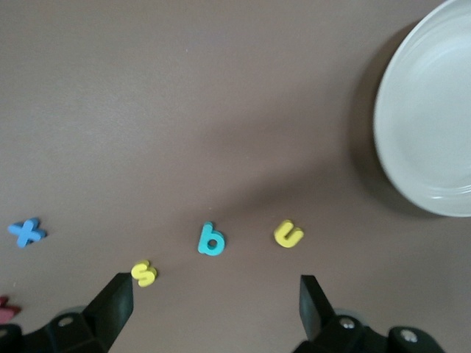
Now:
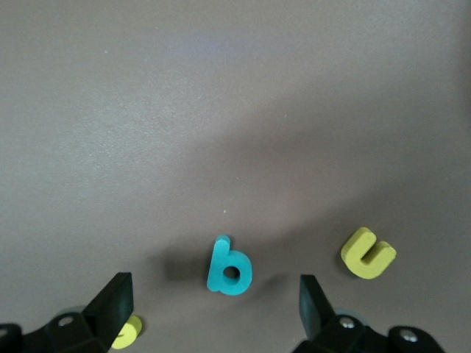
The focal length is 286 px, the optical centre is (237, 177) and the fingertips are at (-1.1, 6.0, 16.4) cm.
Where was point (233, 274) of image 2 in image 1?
[213, 243]
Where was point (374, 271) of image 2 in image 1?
[291, 243]
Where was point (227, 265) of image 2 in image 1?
[210, 238]
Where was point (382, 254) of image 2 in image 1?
[295, 234]
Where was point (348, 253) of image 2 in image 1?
[277, 233]
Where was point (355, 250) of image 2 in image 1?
[281, 232]
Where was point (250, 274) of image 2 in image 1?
[223, 244]
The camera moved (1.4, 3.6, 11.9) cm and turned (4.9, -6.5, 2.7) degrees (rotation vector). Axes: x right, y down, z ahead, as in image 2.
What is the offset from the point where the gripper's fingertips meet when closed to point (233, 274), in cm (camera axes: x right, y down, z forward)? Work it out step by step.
Same point in image 1: (213, 243)
Lens distortion: small
Corrected for the turn = (213, 243) rotated by (-4.9, 6.5, -2.7) degrees = (249, 269)
Parallax in x = 249 − 233 = 16 px
Pixels from centre = 249 − 237 = 12 px
Depth = (focal length × move right − pixels from centre × move ahead) / parallax = (286 × 1.4 − 12 × 11.9) / 16 = (400.4 − 142.8) / 16 = 257.6 / 16 = 16.1 cm
Right of the camera = (x − centre x) × depth / focal length = (233 − 237) × 16.1 / 286 = -0.2 cm
Down from the camera = (y − centre y) × depth / focal length = (274 − 177) × 16.1 / 286 = 5.5 cm
Offset = (right, down, depth) − fingertips = (-0.2, 5.5, 16.1) − (-1.1, 6.0, 16.4) = (0.9, -0.5, -0.3) cm
Between the fingers? yes
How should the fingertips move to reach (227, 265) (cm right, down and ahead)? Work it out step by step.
Same point in image 1: (210, 238)
Lens distortion: small
Corrected for the turn = (210, 238) rotated by (-4.9, 6.5, -2.7) degrees = (246, 264)
Parallax in x = 246 − 227 = 19 px
Pixels from centre = 246 − 237 = 9 px
Depth = (focal length × move right − pixels from centre × move ahead) / parallax = (286 × 1.4 − 9 × 11.9) / 19 = (400.4 − 107.1) / 19 = 293.3 / 19 = 15.4 cm
Right of the camera = (x − centre x) × depth / focal length = (227 − 237) × 15.4 / 286 = -0.5 cm
Down from the camera = (y − centre y) × depth / focal length = (265 − 177) × 15.4 / 286 = 4.7 cm
Offset = (right, down, depth) − fingertips = (-0.5, 4.7, 15.4) − (-1.1, 6.0, 16.4) = (0.6, -1.3, -1.0) cm
Between the fingers? maybe
